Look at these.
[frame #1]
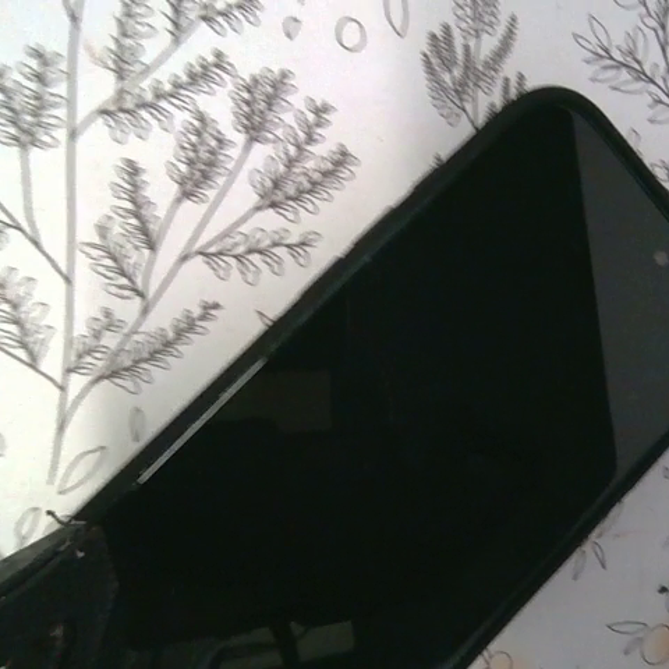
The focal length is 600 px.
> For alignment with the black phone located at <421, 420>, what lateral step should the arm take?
I'd say 0.4 centimetres right.
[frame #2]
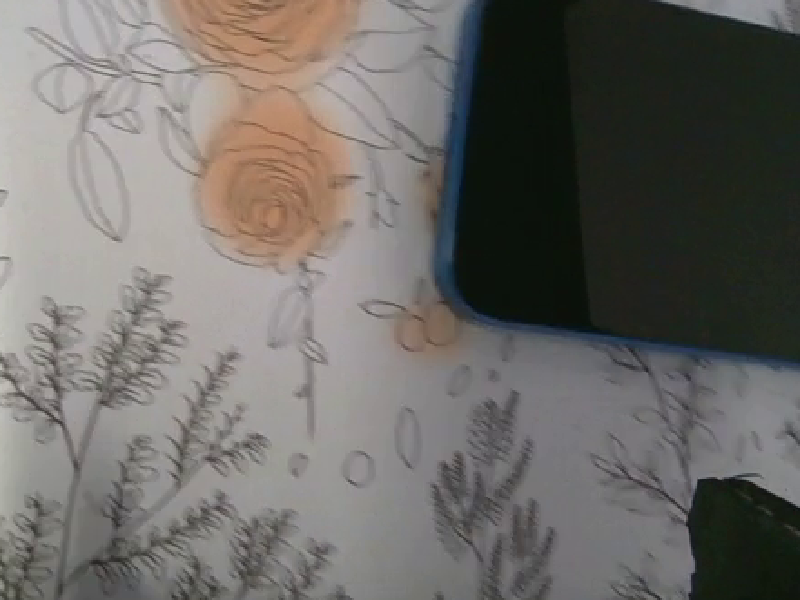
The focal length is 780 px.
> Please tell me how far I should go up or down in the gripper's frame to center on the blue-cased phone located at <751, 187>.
Should be 1.6 centimetres up.
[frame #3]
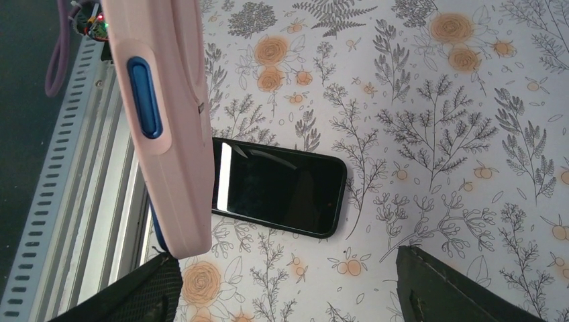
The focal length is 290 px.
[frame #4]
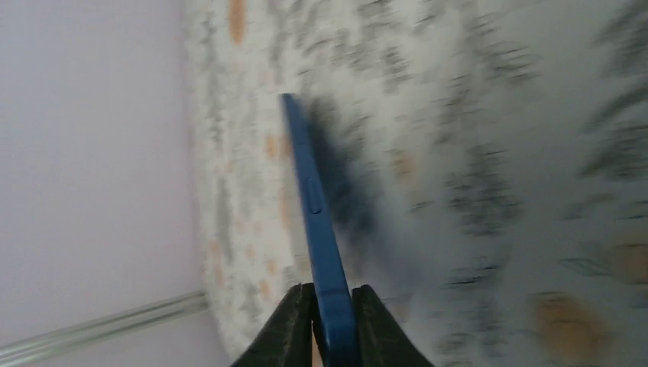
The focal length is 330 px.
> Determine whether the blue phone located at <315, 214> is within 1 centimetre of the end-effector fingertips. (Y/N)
N.
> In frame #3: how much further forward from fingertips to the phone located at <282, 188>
16.3 centimetres or so.
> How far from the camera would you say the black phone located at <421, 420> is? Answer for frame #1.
I'd say 12.2 centimetres.
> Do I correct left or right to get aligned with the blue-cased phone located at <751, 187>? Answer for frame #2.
right
